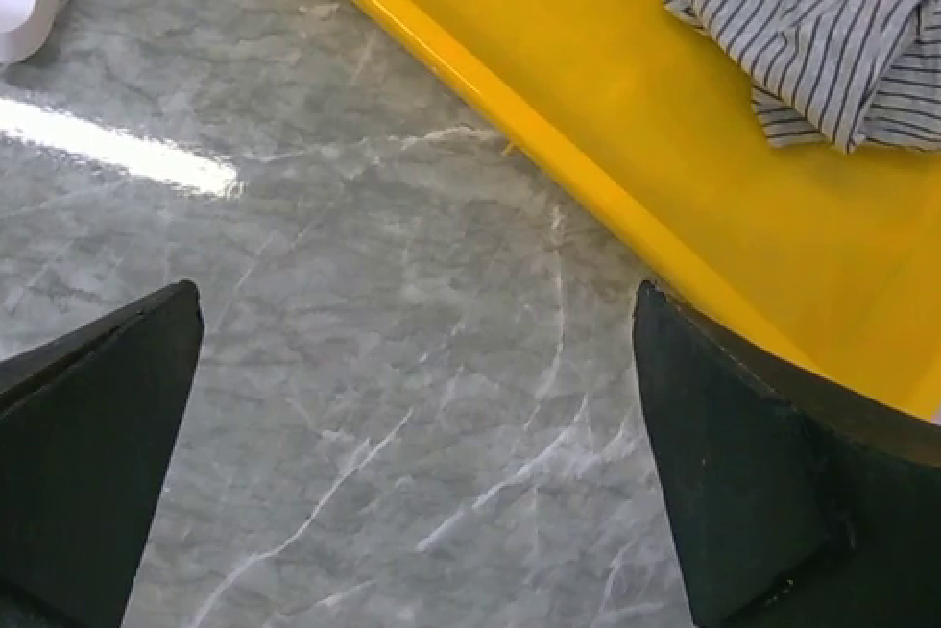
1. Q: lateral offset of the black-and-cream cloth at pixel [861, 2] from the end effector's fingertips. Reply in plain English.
Around 0.174 m right.
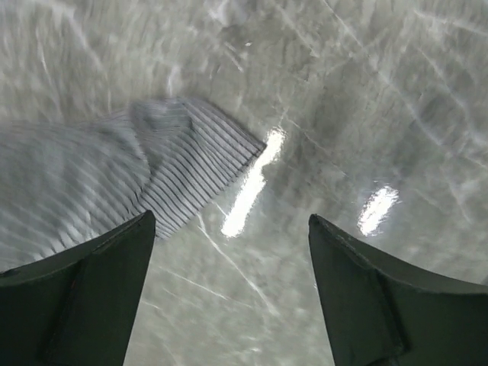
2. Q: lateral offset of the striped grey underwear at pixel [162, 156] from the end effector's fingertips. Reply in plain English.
Around 0.063 m left.
